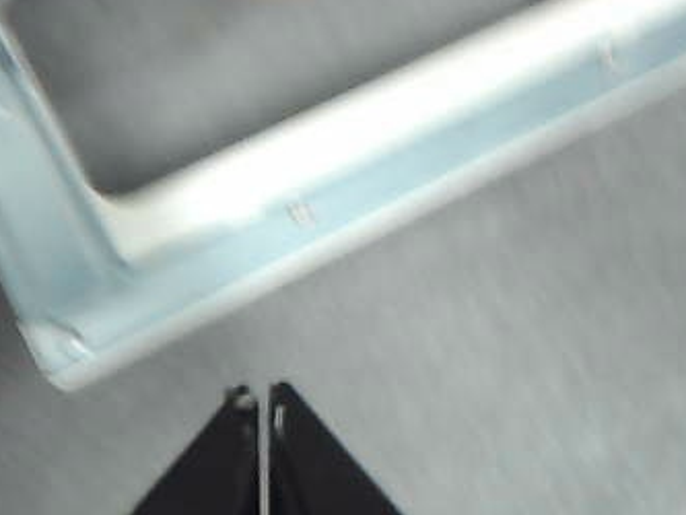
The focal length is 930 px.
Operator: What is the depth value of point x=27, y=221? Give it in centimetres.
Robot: about 25.6 cm
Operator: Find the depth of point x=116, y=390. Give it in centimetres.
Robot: about 29.2 cm
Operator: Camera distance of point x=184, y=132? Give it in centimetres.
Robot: about 32.2 cm
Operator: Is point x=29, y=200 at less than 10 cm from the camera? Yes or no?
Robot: no
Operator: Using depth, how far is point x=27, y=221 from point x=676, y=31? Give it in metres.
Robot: about 0.226 m
